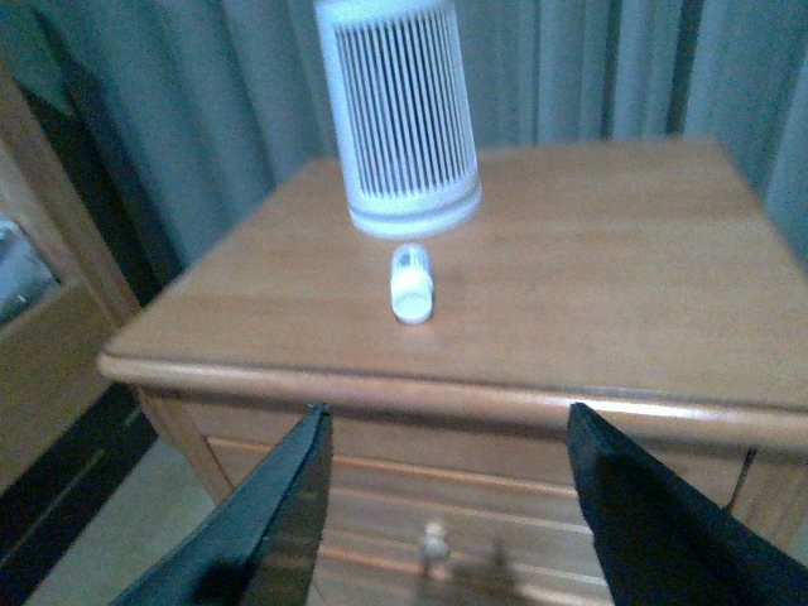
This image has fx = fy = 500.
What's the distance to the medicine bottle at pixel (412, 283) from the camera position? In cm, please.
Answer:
roughly 32.0 cm
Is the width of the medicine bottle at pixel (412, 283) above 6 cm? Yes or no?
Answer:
no
